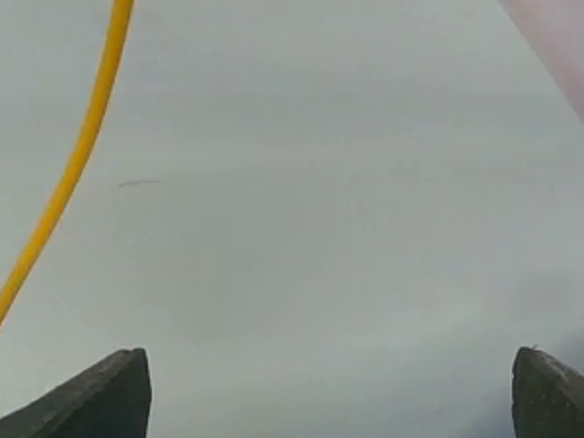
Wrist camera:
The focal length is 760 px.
[request] Depth estimate for the surface at (x=567, y=39), please. Use cm. A rough figure will do. Spell it out.
[reply] sixty-seven centimetres
[request] Estimate the camera's range to the surface at (x=388, y=329). Use cm. A rough figure will do. Spell it out.
[reply] forty-five centimetres
[request] camera to the surface at (x=368, y=203) distance pls
Use cm. A rough figure will do. Spell it out.
[reply] fifty-two centimetres
[request] Need depth of the surface at (x=553, y=394) from the camera. Use cm. A rough figure will do. Spell it out.
[reply] twelve centimetres
[request] Give the depth of the surface at (x=174, y=141) relative to the camera. Use cm. A rough figure will do. Spell it out.
[reply] fifty centimetres
[request] Which is closer to where the photo was taken from, the surface at (x=88, y=0) or the surface at (x=160, y=398)?
[reply] the surface at (x=160, y=398)
